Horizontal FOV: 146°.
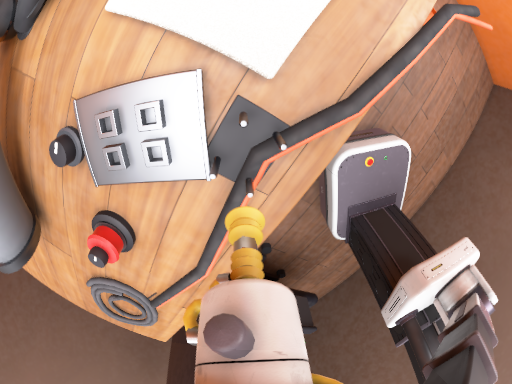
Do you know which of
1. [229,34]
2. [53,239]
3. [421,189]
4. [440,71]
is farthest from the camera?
[421,189]

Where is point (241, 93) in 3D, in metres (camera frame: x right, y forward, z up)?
(-0.018, 0.227, 0.121)

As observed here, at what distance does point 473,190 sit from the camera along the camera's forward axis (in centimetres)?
89.0

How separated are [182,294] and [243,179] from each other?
0.376m

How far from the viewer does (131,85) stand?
197 millimetres

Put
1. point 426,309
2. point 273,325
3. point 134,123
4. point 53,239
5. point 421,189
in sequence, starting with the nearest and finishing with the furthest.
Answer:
point 273,325 → point 134,123 → point 53,239 → point 426,309 → point 421,189

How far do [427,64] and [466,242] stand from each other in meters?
1.101

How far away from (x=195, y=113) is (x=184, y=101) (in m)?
0.021

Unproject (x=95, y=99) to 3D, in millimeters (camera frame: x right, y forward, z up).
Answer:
(-224, 197, 129)

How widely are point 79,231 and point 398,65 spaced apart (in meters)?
0.671

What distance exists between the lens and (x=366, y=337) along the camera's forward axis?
1205 mm

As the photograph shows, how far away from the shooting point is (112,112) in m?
0.199

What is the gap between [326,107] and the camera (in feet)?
0.790

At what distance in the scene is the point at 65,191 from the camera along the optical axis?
0.273 meters

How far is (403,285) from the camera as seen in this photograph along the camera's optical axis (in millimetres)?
410

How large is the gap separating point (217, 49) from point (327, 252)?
1.575 metres

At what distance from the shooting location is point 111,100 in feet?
0.664

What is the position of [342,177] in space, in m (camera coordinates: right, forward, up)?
(0.388, 0.843, 0.065)

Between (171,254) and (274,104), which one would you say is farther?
(171,254)

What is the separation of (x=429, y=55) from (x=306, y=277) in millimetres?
1978

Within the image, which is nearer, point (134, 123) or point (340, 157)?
point (134, 123)

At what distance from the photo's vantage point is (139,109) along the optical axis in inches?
7.99

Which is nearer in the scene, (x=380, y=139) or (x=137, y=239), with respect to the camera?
(x=137, y=239)
